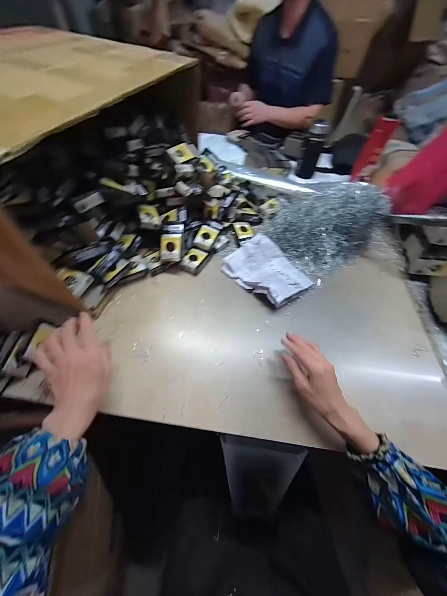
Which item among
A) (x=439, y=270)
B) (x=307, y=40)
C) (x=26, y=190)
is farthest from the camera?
(x=307, y=40)

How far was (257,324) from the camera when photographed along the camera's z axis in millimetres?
488

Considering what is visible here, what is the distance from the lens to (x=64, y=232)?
40.7cm

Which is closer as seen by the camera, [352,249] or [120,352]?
[120,352]

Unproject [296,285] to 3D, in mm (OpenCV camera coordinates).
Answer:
(173, -29, 519)

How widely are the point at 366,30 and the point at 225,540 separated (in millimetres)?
2752

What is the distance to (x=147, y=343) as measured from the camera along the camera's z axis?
1.484 ft

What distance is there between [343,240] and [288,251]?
0.460 feet

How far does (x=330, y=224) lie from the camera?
0.571m

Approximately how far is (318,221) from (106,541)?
865 mm

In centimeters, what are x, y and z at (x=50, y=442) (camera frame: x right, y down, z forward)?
(-20.9, 17.4, 26.3)

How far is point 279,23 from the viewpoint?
902mm

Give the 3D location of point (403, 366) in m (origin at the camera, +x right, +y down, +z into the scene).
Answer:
(0.380, 0.144, 0.462)

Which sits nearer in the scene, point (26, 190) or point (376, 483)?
point (376, 483)

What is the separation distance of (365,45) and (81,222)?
2.411 meters

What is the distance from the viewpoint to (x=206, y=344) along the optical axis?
0.455m

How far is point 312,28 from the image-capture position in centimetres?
85.0

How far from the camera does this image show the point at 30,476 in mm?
238

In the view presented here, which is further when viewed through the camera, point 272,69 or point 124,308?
point 272,69

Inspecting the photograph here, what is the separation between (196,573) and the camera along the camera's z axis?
40.2 centimetres

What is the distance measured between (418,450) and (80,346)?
582 millimetres

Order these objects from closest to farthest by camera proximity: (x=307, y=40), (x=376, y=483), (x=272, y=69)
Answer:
(x=376, y=483), (x=307, y=40), (x=272, y=69)

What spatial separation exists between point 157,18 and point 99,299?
2.303 metres
